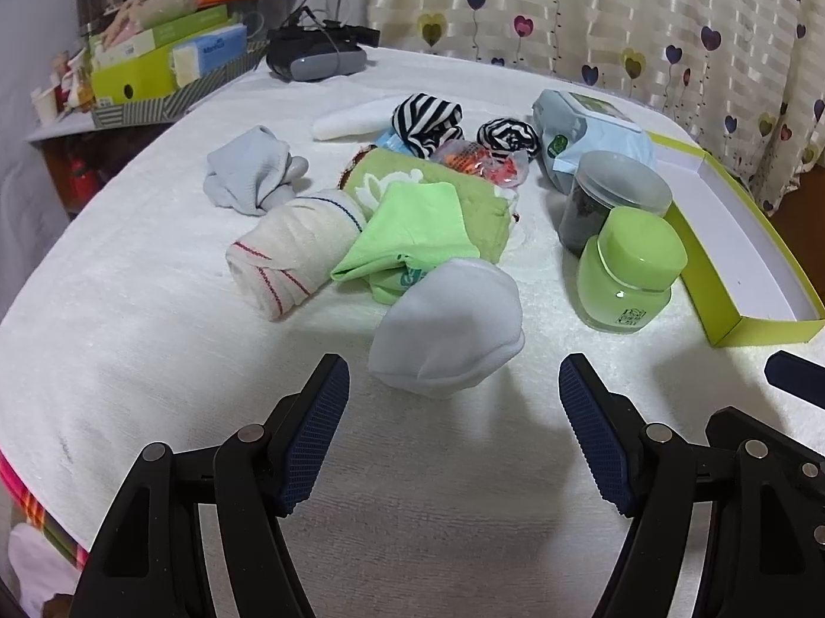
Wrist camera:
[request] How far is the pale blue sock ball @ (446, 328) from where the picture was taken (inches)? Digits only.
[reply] 5.2
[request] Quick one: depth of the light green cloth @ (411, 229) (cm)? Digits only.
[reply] 19.4
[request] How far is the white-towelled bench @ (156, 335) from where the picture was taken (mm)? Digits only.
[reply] 153
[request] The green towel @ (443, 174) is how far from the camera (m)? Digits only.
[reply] 0.224
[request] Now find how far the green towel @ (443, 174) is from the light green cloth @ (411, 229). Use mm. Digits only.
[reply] 50
